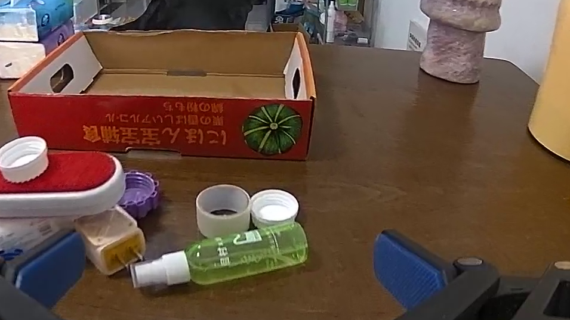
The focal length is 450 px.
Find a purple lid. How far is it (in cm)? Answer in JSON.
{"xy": [141, 196], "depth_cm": 38.7}
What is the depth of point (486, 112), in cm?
56.0
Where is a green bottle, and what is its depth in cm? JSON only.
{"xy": [250, 253], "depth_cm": 30.7}
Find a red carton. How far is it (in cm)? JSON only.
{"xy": [98, 97], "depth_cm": 43.5}
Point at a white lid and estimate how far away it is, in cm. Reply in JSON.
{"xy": [21, 159], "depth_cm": 30.1}
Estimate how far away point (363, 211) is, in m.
0.387
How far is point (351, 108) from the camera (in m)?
0.565
